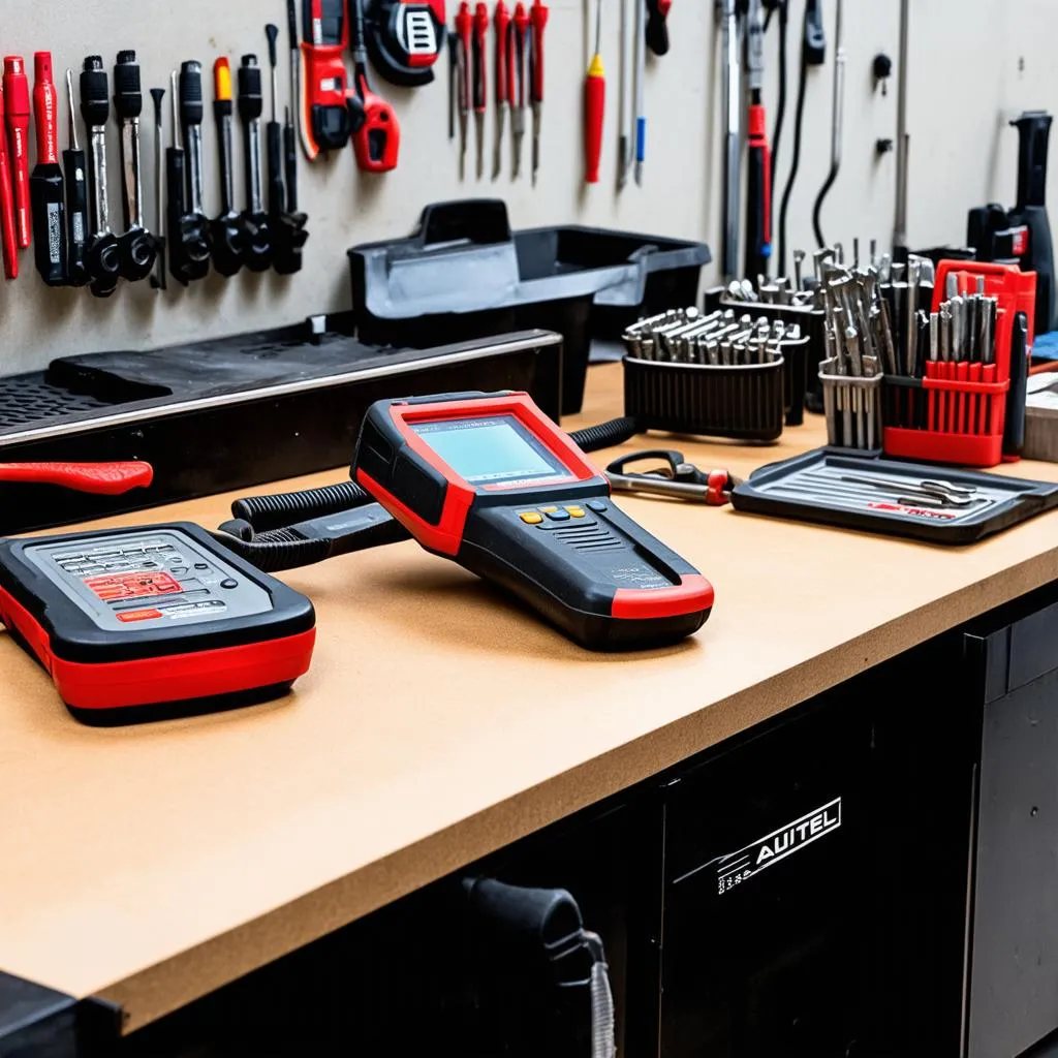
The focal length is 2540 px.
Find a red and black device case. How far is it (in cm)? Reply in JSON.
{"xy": [539, 552], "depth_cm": 165.7}
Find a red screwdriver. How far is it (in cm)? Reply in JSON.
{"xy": [47, 179], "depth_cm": 204.4}
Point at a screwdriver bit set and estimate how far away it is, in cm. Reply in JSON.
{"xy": [957, 365], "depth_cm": 201.9}
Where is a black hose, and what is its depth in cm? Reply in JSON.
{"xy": [794, 167], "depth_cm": 276.1}
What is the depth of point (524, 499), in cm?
170.9
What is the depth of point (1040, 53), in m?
3.172
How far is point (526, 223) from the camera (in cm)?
249.3
